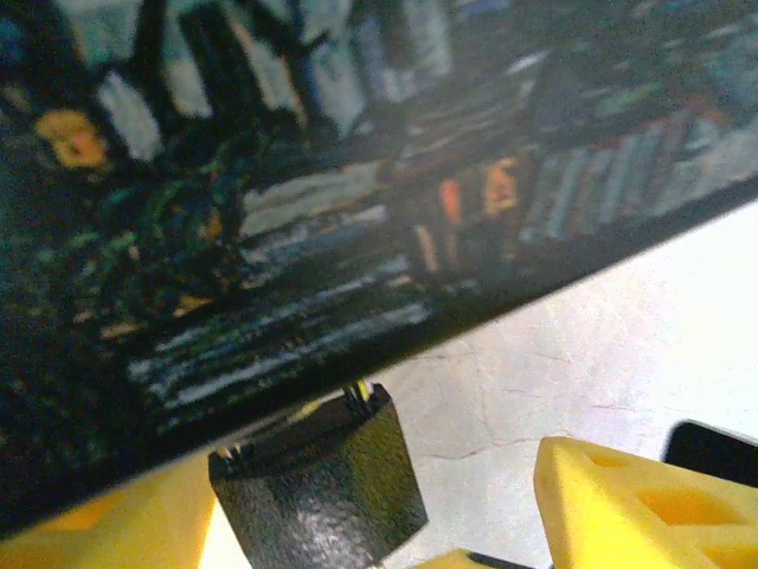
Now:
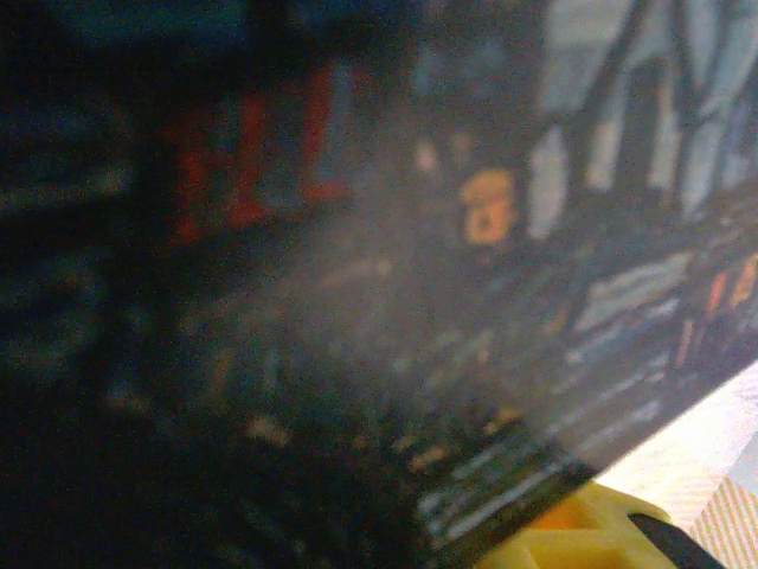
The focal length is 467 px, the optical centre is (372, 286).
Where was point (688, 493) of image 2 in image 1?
out of view
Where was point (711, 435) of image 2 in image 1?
out of view
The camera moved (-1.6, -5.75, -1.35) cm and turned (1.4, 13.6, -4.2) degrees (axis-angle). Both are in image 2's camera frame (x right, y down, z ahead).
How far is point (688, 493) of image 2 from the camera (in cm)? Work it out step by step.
Same point in image 1: out of view, so can't triangulate
Depth ≈ 43.4 cm
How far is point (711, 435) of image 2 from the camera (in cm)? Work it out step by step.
Same point in image 1: out of view, so can't triangulate
Depth ≈ 38.7 cm
